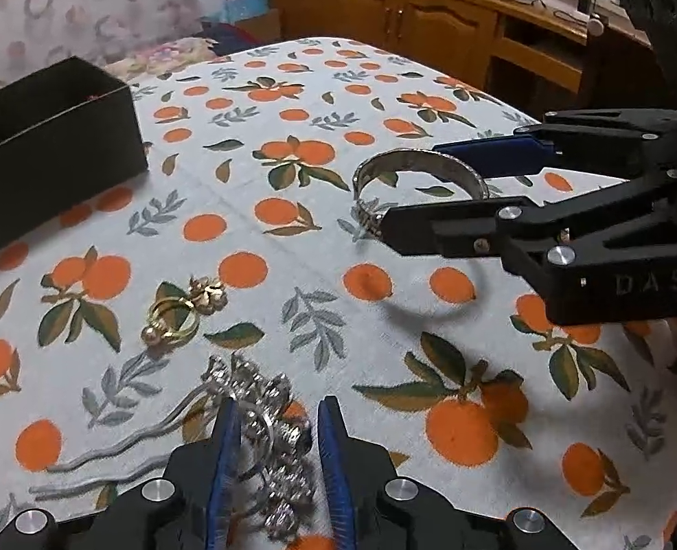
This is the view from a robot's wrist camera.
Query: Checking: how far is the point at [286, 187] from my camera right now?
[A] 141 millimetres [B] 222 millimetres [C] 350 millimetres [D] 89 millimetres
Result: [B] 222 millimetres
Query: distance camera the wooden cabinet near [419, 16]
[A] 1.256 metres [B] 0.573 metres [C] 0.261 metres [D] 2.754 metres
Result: [A] 1.256 metres
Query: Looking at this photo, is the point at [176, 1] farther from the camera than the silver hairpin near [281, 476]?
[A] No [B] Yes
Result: [B] Yes
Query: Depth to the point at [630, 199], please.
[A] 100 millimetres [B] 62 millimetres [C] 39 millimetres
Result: [A] 100 millimetres
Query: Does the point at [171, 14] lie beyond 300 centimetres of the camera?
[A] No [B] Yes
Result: [A] No
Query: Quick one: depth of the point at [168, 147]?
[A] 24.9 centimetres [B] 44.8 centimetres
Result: [A] 24.9 centimetres
